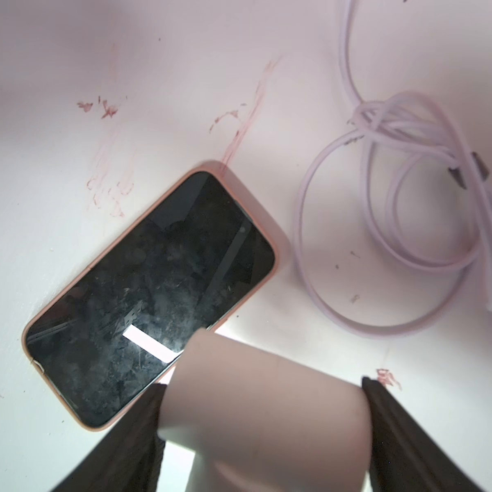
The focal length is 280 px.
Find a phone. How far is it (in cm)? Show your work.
Position in the image: (192, 258)
Opposite edges: (52, 387), (244, 210)
Size in the image = sqrt((244 - 52)^2 + (387 - 210)^2) = 261 px
Actual size: about 15.1 cm
Distance = focal length * actual size / size in the image = 280 * 15.1 / 261 = 16.2 cm
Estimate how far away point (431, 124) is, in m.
0.155
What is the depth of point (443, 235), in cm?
16.5
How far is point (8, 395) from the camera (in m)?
0.170
